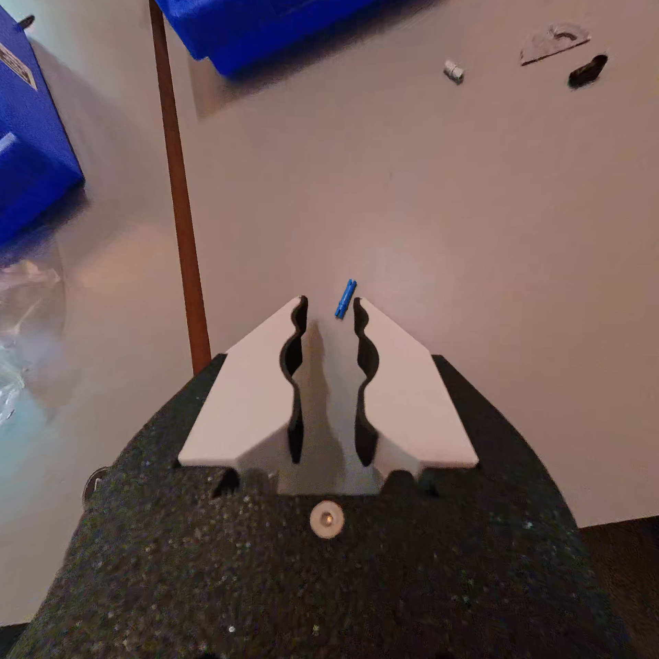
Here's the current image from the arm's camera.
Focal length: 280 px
How far does the camera sit from point [155, 109]?
Answer:
The depth is 24.4 cm.
Quick one: depth of point [234, 210]?
Answer:
Depth: 20.3 cm.
For this image, is point [542, 45] less than 10 cm away from the camera? Return a boolean.
Answer:
false
Do you think point [561, 490] or point [573, 90] is closer to the camera?
Answer:
Point [561, 490] is in front.
In this picture, how far from the camera is point [182, 328]?
Answer:
That's 19.3 cm.
